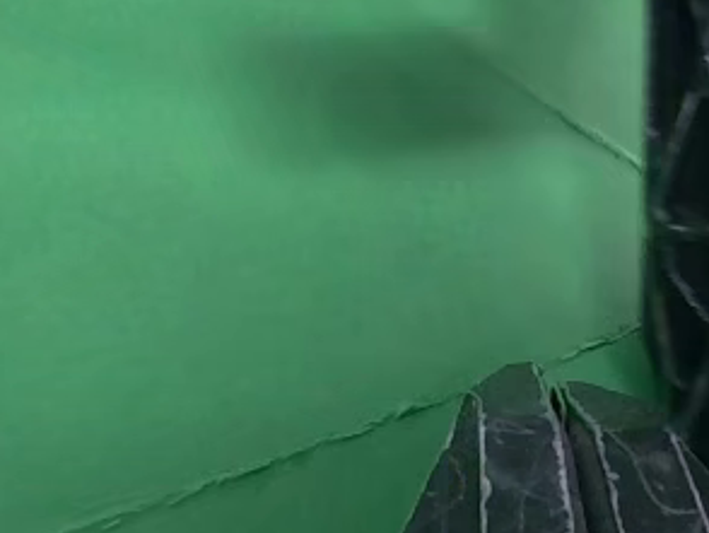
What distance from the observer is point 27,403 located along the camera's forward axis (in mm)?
95

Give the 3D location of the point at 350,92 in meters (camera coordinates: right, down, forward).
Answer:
(0.000, -0.023, 0.129)

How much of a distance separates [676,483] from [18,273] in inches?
2.70

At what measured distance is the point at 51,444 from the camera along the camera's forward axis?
9.4 centimetres

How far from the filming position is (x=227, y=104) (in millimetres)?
121

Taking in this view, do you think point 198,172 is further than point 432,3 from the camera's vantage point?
No

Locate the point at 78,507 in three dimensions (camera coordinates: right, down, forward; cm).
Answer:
(-2.5, 2.3, 9.2)

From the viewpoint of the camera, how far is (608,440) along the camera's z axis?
0.258 feet

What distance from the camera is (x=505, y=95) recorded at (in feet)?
0.458

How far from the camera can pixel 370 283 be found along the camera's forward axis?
0.114 meters

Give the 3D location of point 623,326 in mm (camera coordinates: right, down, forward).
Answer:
(37, 8, 125)

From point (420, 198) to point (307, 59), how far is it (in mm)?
24

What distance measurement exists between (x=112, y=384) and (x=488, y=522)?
0.150ft

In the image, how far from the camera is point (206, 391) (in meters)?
0.100

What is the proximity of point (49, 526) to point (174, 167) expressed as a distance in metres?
0.043

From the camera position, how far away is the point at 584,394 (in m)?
0.090

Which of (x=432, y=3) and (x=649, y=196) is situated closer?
(x=649, y=196)

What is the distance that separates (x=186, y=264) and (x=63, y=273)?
0.012 meters

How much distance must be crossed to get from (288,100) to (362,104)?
0.035 feet

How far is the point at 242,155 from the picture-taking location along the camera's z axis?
11.7 cm

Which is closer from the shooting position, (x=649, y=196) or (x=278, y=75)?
(x=649, y=196)
